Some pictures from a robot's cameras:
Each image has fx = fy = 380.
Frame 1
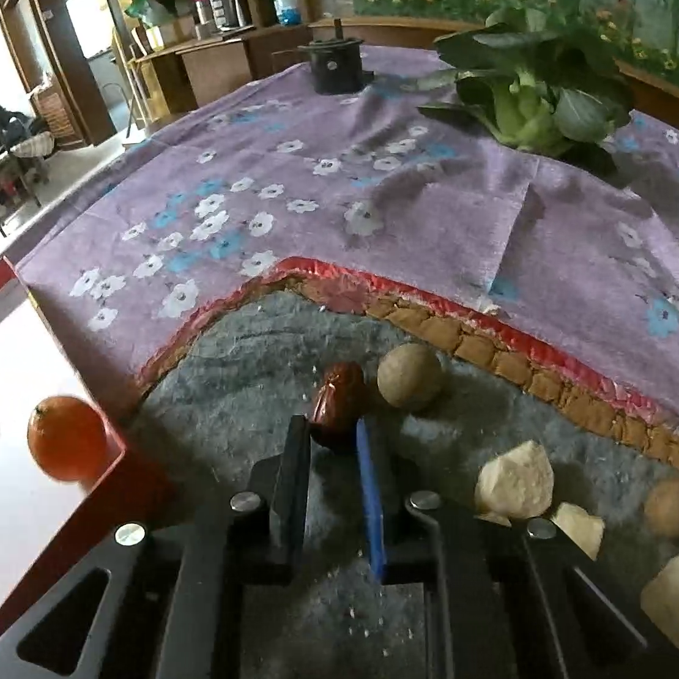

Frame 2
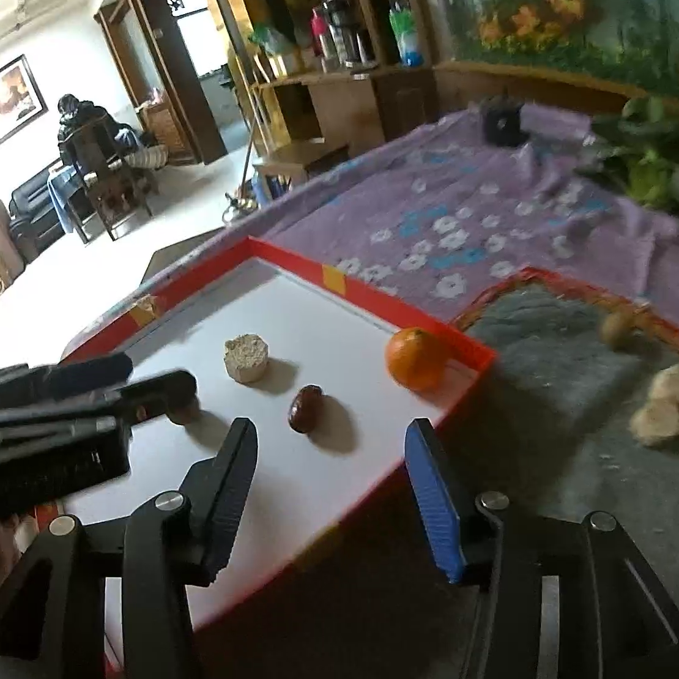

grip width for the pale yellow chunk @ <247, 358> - 3 centimetres
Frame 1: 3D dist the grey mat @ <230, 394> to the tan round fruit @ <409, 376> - 7 centimetres
